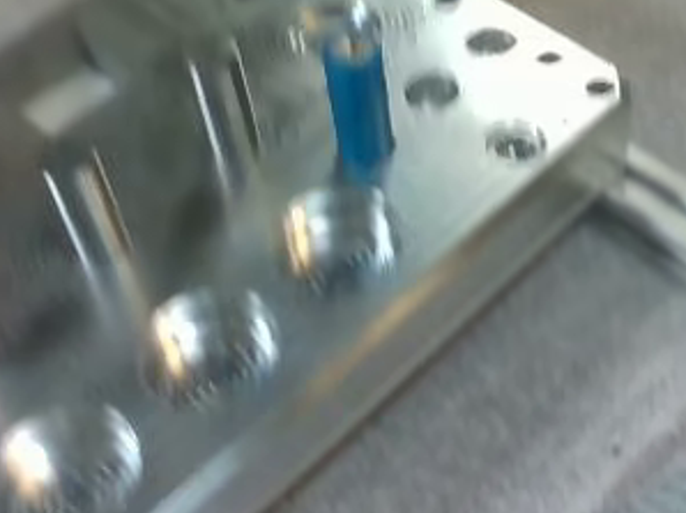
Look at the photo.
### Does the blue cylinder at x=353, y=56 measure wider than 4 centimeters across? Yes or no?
No.

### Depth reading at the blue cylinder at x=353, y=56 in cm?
39.8 centimeters.

